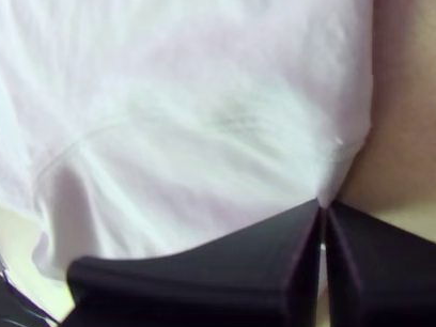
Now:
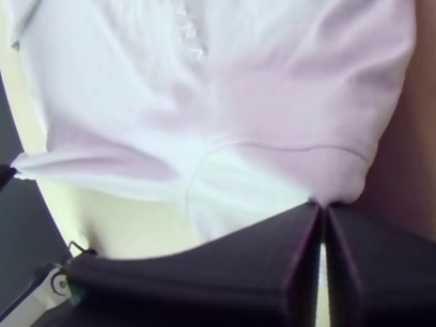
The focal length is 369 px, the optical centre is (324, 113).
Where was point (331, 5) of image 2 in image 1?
out of view
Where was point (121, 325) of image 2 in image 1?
on the gripper
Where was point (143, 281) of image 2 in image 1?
on the gripper
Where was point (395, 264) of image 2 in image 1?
on the gripper
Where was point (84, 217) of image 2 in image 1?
out of view
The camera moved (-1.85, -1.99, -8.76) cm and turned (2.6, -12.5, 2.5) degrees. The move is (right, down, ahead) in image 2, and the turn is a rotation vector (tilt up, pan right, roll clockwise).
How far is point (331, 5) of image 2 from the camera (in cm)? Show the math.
Same point in image 1: out of view, so can't triangulate
Estimated depth ≈ 16.0 cm
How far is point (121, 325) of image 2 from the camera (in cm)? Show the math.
Same point in image 1: it moves with the camera, so can't triangulate
Estimated depth ≈ 3.6 cm
